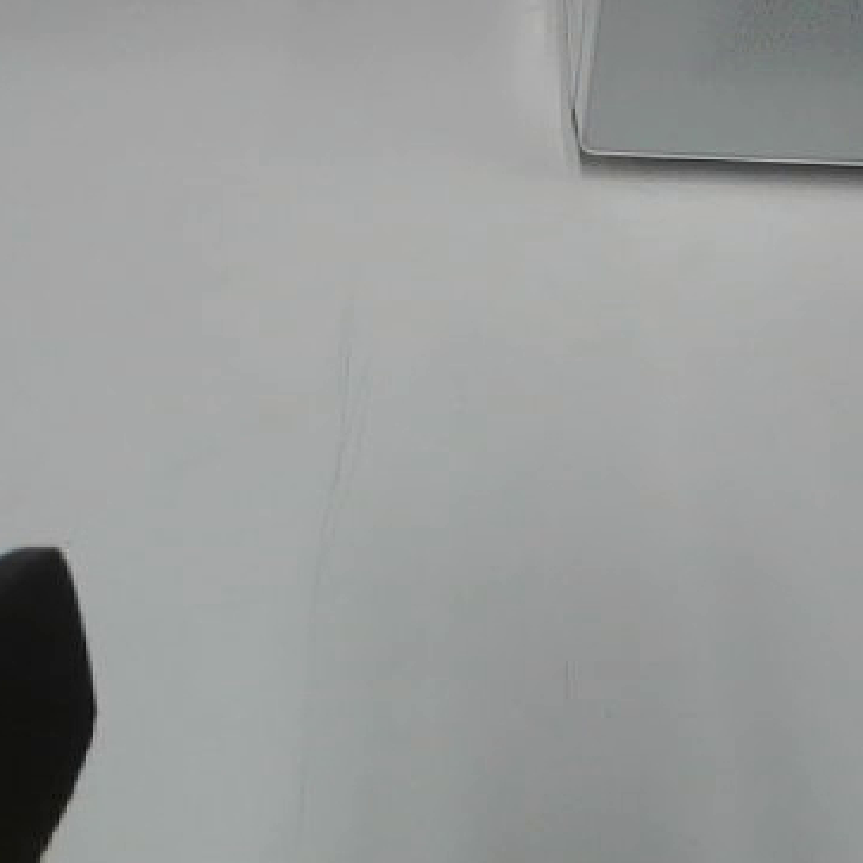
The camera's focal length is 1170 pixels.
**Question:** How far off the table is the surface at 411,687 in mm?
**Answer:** 0

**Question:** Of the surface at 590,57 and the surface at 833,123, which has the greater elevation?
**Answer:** surface at 590,57

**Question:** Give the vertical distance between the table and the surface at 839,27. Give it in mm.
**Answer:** 88

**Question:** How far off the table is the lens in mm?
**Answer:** 364

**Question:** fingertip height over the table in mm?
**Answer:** 253

